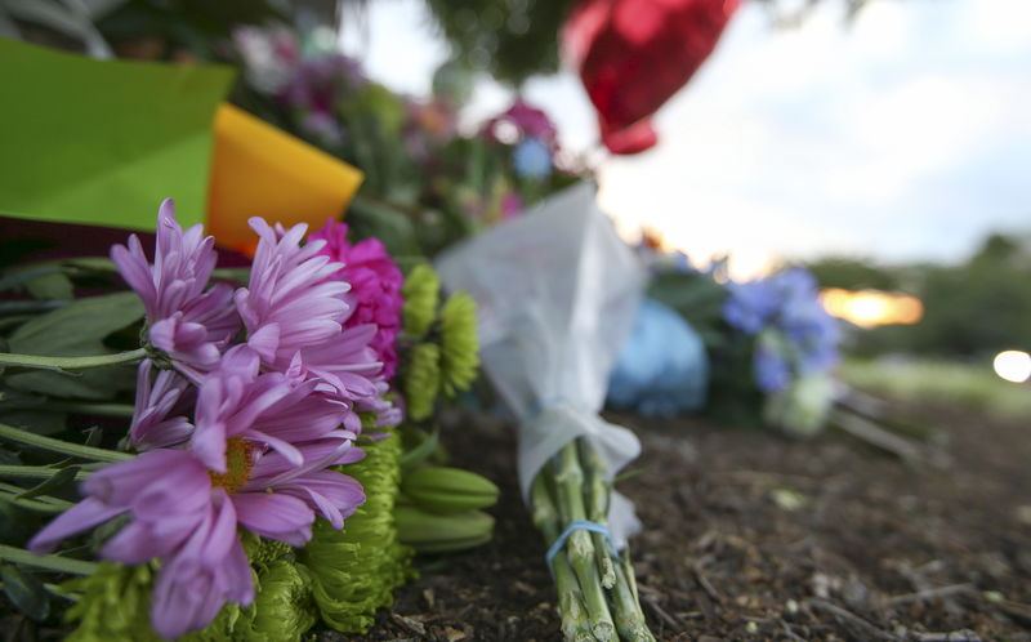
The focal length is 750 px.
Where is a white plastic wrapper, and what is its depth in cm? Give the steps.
Pixel: (556, 328)
Edge pixels: (535, 209), (617, 544)
Size in the image = √((617 - 535)² + (544 - 209)²) = 345 px
Actual size ≈ 25.1 cm
Depth = focal length · actual size / size in the image = 750 · 25.1 / 345 = 54.6 cm
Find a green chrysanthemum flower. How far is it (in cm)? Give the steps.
Pixel: (360, 547)
Edge pixels: (339, 629), (393, 436)
Size in the image = √((393 - 339)² + (629 - 436)²) = 200 px
Actual size ≈ 8.3 cm
Depth = focal length · actual size / size in the image = 750 · 8.3 / 200 = 31.1 cm
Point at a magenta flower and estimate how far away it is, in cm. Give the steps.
Pixel: (179, 293)
Edge pixels: (161, 203), (209, 368)
Size in the image = √((209 - 161)² + (368 - 203)²) = 172 px
Actual size ≈ 5.9 cm
Depth = focal length · actual size / size in the image = 750 · 5.9 / 172 = 25.7 cm
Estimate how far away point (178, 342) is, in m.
0.25
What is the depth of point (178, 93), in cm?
44.9
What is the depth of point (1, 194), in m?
0.38
